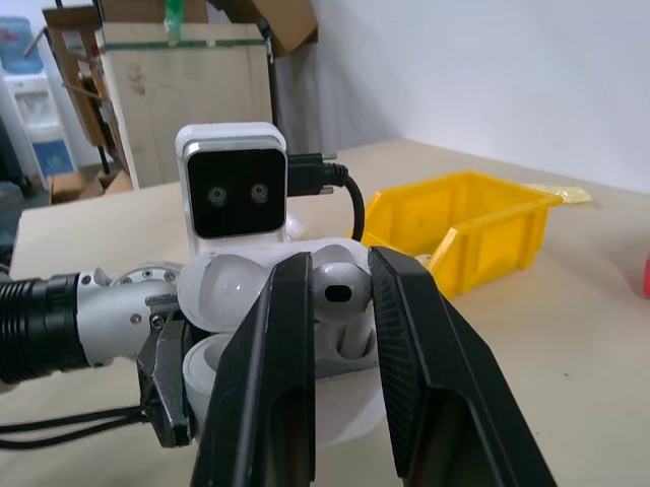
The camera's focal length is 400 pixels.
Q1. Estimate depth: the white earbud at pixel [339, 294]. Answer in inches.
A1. 3.7 in.

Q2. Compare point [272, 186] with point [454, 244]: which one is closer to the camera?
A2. Point [272, 186].

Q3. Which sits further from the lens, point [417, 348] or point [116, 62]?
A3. Point [116, 62].

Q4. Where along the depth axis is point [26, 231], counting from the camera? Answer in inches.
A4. 23.8 in.

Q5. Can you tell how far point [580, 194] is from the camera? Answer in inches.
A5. 22.9 in.

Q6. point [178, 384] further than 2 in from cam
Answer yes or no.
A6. Yes.

